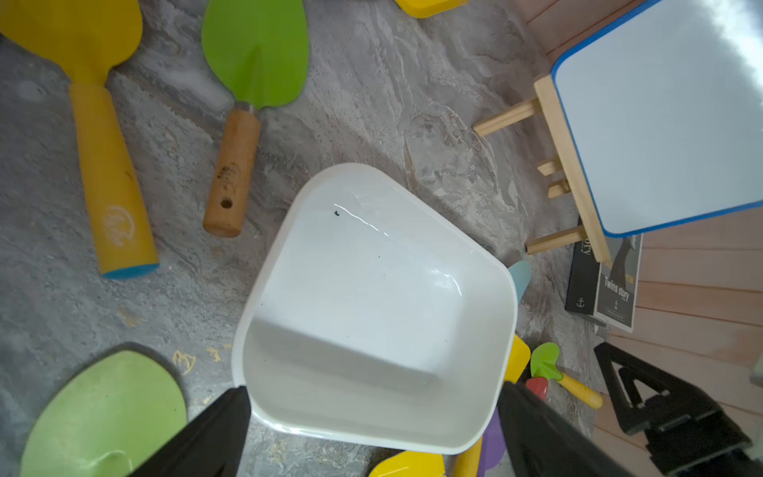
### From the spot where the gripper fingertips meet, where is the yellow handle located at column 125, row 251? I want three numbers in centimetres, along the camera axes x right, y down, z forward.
(-13.3, -4.7, 4.7)

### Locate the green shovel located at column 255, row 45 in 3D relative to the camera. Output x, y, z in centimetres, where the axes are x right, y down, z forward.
(-8.7, -13.6, 19.5)

